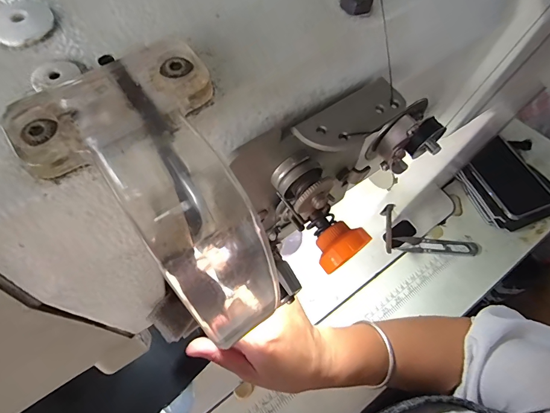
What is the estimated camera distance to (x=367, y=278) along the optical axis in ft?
1.65

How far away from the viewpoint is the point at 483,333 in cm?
35.7

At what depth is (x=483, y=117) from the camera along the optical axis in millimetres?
304

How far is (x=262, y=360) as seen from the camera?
0.28 meters

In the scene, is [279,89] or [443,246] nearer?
[279,89]

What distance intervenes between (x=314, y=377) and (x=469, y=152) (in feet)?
1.43

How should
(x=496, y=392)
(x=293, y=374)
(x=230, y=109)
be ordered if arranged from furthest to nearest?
1. (x=496, y=392)
2. (x=293, y=374)
3. (x=230, y=109)

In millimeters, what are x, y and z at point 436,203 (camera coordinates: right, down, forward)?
(259, -5, 568)

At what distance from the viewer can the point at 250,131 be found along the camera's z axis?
0.11 meters

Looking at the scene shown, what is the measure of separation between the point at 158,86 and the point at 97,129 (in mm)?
19

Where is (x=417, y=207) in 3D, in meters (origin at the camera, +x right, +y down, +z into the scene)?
(0.225, 0.001, 0.562)

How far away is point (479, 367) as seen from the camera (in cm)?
35.5

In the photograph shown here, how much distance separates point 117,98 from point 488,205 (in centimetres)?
57.9

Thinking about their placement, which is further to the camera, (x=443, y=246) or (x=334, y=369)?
(x=443, y=246)

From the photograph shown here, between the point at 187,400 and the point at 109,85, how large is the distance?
0.941 ft

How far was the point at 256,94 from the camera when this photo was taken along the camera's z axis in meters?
0.10

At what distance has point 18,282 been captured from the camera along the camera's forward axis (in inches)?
3.49

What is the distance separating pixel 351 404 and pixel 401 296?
6.23 inches

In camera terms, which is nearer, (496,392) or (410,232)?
(496,392)

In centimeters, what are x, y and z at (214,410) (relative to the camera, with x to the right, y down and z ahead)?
(-7.2, 24.1, 42.0)

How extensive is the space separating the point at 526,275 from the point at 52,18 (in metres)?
0.68

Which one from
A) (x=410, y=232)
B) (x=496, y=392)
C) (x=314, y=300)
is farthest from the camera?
(x=410, y=232)

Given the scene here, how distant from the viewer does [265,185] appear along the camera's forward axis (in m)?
0.12
